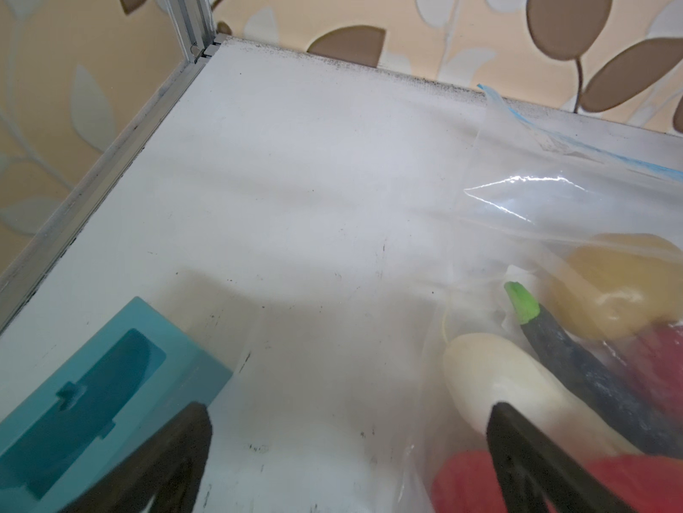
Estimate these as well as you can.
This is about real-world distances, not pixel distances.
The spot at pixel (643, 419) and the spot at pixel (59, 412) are 28.2 centimetres apart.
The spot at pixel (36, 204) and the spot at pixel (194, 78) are 18.6 centimetres apart.
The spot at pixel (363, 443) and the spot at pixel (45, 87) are 35.5 centimetres apart.
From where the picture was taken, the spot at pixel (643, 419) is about 15.0 centimetres away.
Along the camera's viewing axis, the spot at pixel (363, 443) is 16.7 centimetres out.
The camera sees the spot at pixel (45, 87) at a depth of 24.4 centimetres.
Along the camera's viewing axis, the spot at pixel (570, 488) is 6.0 centimetres out.
